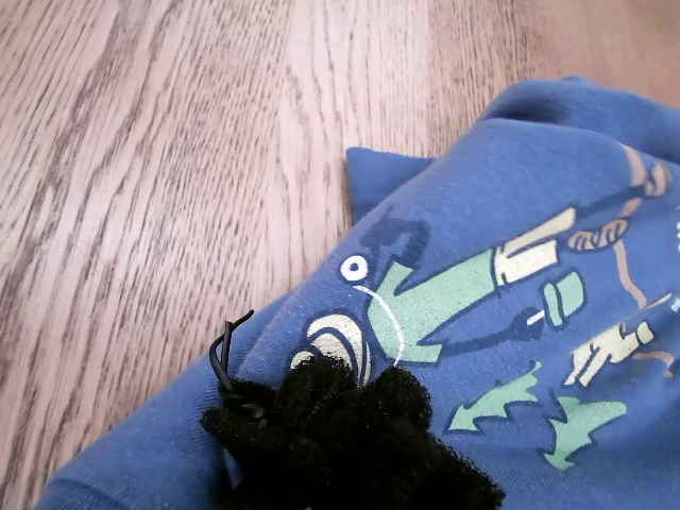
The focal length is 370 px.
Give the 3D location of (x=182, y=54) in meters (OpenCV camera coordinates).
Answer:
(-0.060, -0.074, 0.138)

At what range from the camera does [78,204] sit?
0.12 metres

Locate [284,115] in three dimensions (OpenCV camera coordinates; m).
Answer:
(-0.023, -0.054, 0.145)

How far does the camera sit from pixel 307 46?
0.16m

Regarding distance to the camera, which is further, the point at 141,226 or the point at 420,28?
the point at 420,28

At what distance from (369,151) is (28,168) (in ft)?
0.38

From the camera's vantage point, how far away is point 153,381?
0.361 ft

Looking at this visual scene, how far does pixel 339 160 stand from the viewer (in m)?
0.15

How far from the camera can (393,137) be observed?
0.16m

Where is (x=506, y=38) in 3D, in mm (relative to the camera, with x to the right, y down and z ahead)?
(87, -113, 196)

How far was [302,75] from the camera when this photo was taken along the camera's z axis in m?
0.15

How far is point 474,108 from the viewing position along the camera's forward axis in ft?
0.58

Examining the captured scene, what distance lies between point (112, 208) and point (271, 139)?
2.34 inches

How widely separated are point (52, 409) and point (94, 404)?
10 mm

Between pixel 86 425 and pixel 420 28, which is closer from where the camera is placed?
pixel 86 425

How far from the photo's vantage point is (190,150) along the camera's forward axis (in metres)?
0.13

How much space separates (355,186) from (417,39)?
88 mm

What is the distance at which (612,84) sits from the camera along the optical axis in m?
0.22

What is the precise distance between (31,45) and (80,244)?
2.86 inches

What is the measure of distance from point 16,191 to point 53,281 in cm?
3.1
